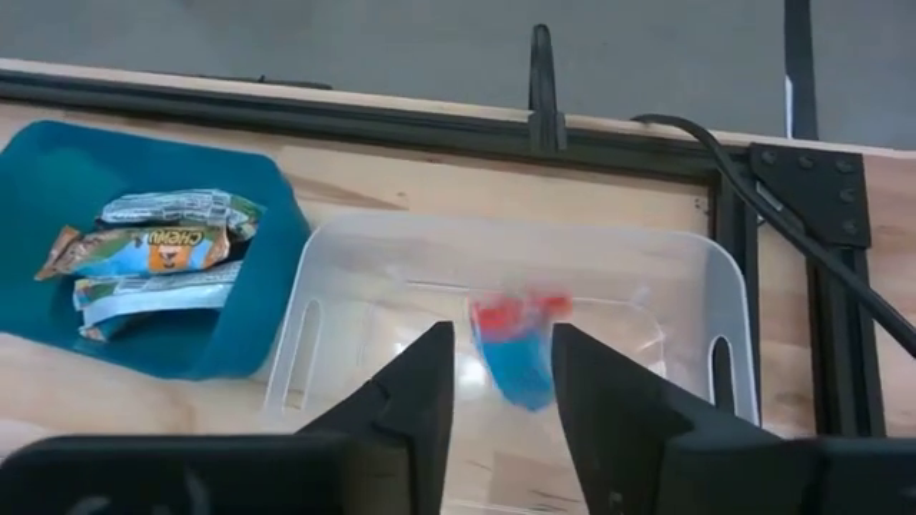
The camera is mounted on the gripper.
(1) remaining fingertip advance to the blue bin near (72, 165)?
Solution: roughly 9.2 inches
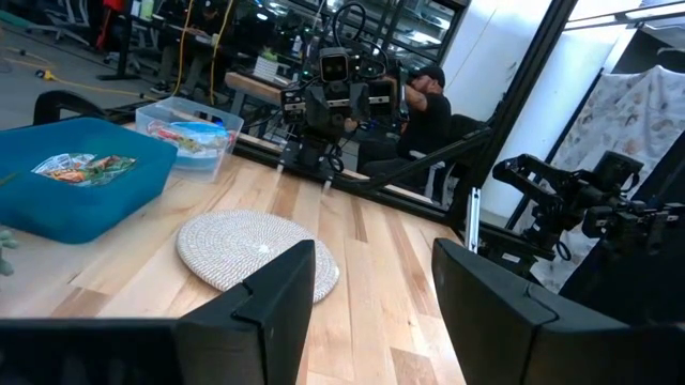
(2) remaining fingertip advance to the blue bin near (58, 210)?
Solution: roughly 7.4 inches
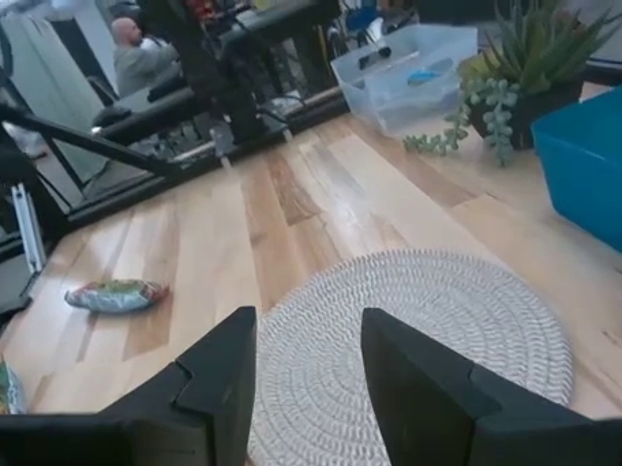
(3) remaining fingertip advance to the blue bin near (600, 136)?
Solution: roughly 9.2 inches
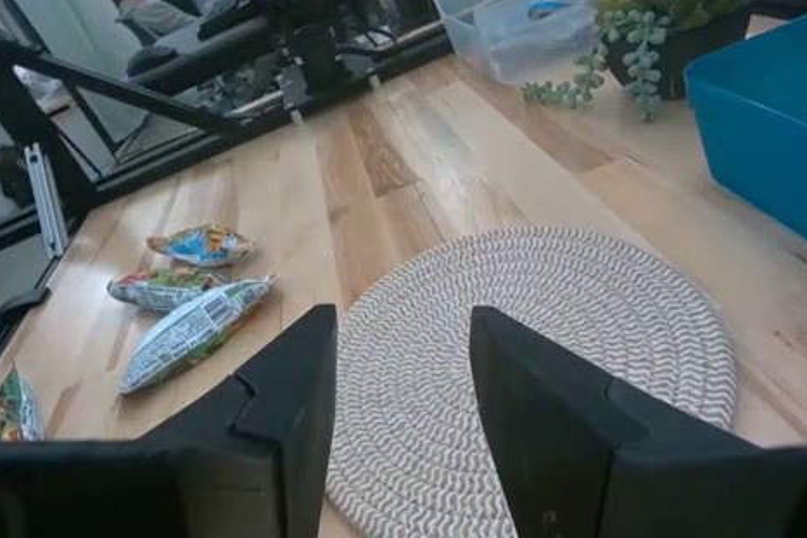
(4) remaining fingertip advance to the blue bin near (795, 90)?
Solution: roughly 9.2 inches
